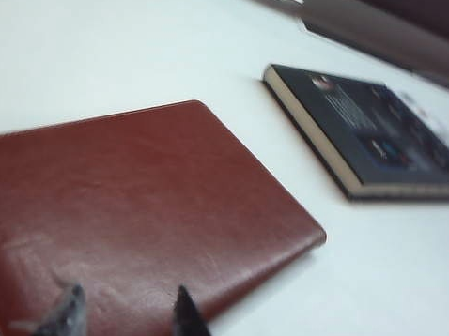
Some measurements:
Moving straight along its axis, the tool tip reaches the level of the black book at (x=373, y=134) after 32.0 centimetres.
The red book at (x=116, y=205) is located 15.0 centimetres from the end effector's fingertips.
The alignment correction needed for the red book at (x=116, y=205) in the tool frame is 2.3 centimetres to the left and 7.6 centimetres down.
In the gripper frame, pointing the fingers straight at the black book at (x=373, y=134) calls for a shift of 21.5 centimetres to the right and 13.7 centimetres down.
